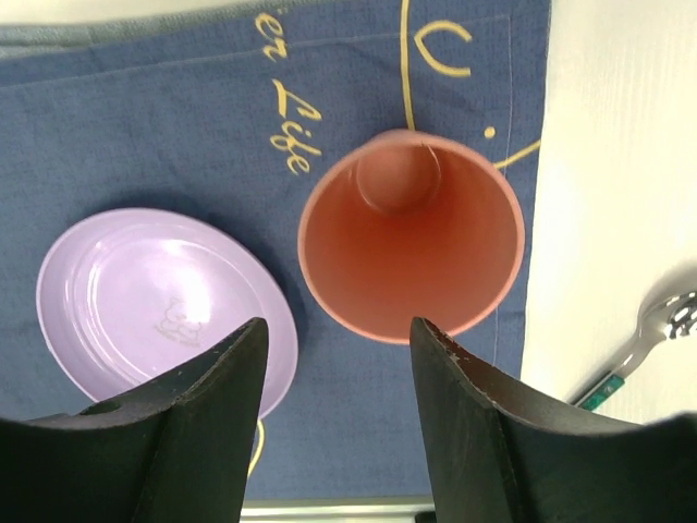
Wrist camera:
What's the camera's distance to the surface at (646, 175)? about 27.0 cm
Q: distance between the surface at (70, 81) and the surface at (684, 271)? about 43.0 cm
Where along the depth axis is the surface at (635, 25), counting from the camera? about 23.6 cm
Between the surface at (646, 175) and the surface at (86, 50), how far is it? about 35.9 cm
